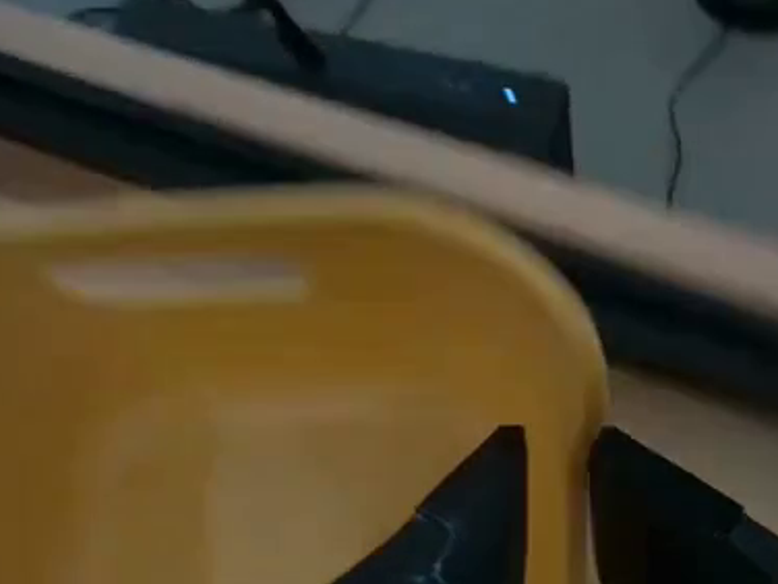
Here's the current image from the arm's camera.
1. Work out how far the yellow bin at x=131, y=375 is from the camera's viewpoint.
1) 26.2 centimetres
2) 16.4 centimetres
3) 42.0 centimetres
2
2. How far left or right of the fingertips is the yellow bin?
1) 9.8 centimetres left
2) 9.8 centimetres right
1
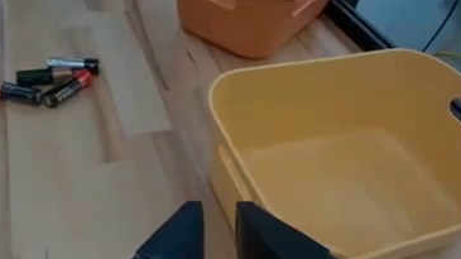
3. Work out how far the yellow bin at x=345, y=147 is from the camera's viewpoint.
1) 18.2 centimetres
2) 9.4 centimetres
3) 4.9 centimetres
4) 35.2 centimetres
4
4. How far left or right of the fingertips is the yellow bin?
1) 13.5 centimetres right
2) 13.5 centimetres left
1
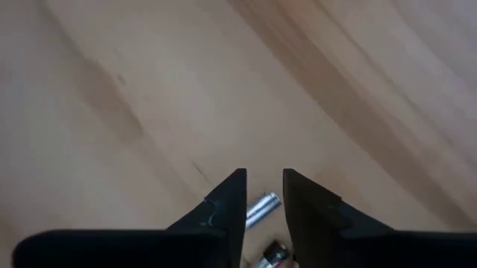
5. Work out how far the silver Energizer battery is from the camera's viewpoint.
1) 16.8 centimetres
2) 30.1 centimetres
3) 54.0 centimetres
1
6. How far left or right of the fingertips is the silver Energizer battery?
0.8 centimetres right
